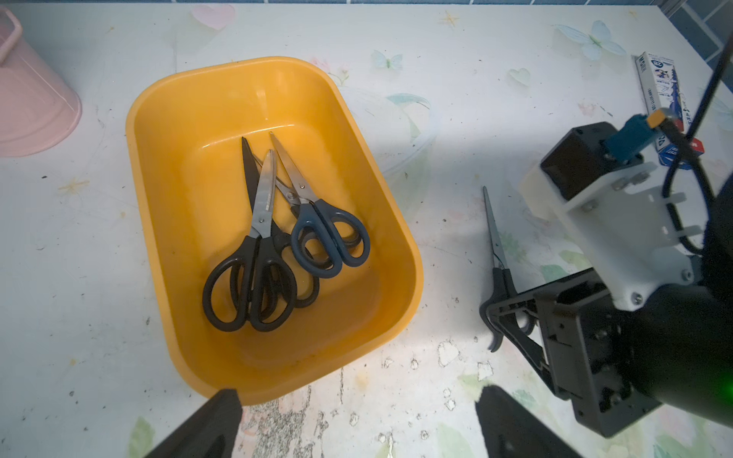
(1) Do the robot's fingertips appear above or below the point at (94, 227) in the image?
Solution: Below.
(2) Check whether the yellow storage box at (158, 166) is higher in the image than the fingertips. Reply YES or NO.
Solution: YES.
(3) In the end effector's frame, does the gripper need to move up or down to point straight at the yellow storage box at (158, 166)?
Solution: Up.
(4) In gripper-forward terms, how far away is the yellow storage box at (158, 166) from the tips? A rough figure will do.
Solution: Approximately 14 centimetres.
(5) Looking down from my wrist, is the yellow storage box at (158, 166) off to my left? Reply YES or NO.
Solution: YES.
